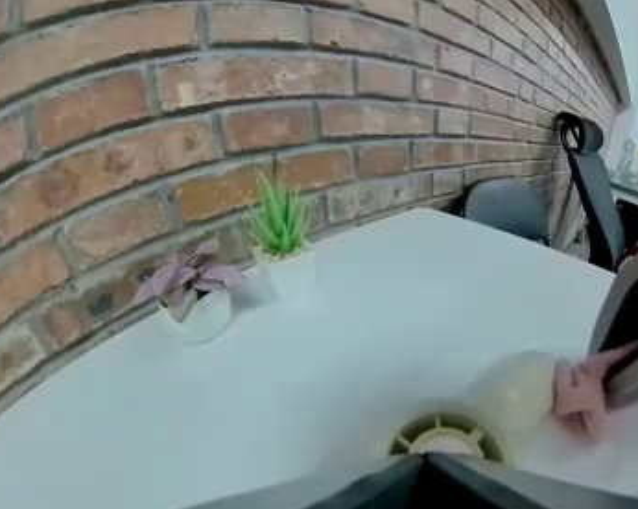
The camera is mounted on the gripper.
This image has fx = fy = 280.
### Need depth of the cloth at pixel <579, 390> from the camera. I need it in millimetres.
97

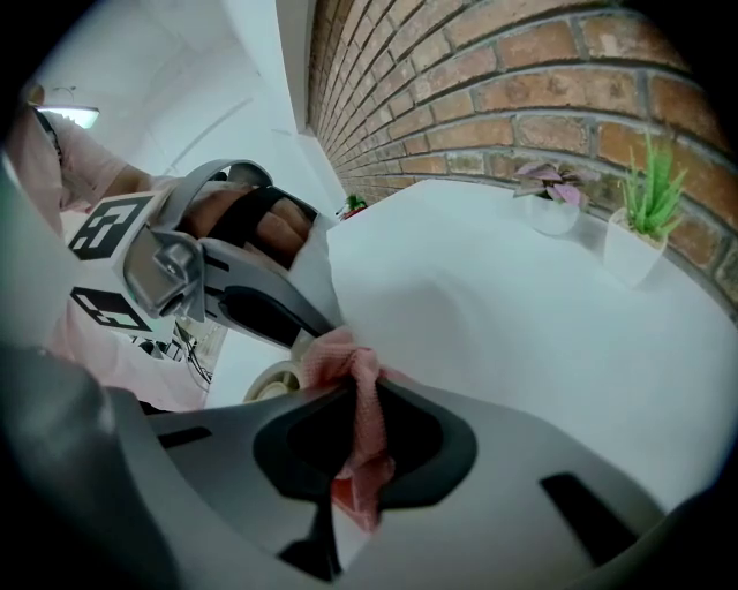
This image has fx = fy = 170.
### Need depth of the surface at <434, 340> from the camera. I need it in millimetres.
126

